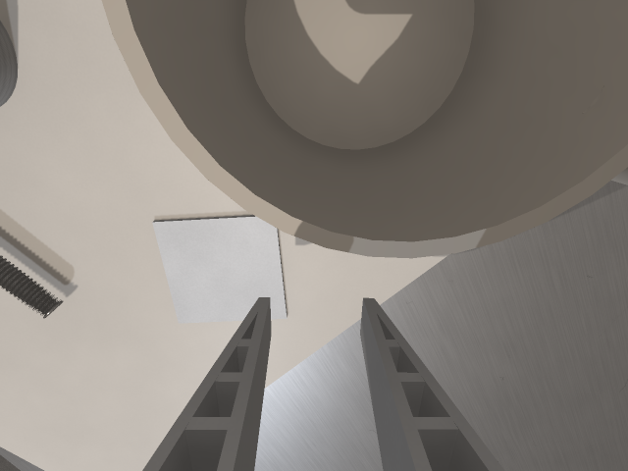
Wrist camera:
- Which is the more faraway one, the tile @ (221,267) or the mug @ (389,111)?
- The tile is further away.
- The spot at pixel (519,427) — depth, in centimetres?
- Roughly 20.1 cm.
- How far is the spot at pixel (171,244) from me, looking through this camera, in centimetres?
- The spot at pixel (171,244) sits about 15.3 cm away.
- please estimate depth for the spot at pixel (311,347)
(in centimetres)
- Close to 17.8 cm.
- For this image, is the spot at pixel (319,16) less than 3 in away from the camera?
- No
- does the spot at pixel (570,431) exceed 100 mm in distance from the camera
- Yes
